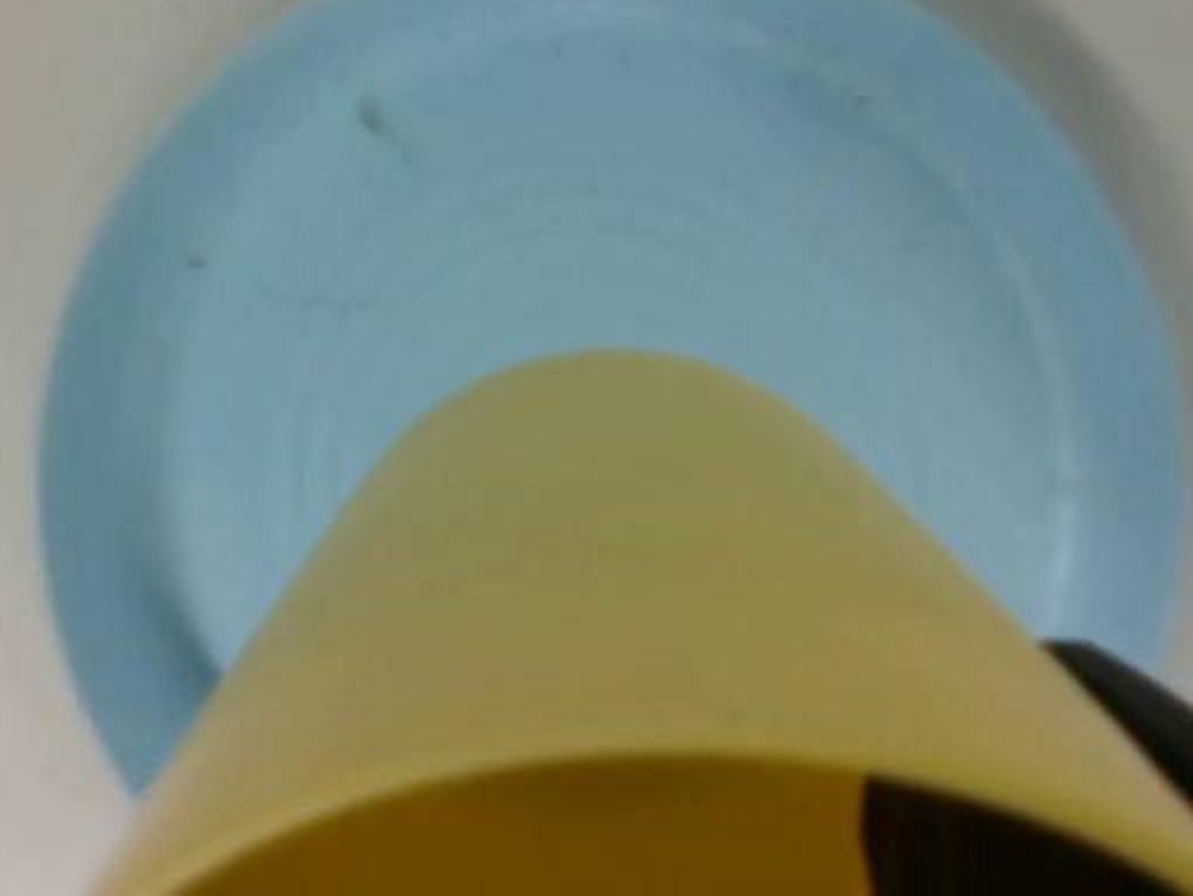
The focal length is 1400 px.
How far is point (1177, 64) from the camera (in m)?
0.24
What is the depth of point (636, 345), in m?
0.25
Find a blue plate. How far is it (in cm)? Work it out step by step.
Position in the image: (580, 133)
Edges: (49, 390), (1134, 257)
Span in the image = sqrt((1134 - 49)**2 + (390 - 257)**2) = 1093 px
Real span ~ 19.3 cm
Distance = focal length * real span / span in the image = 1400 * 19.3 / 1093 = 24.7 cm
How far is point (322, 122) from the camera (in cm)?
25.6
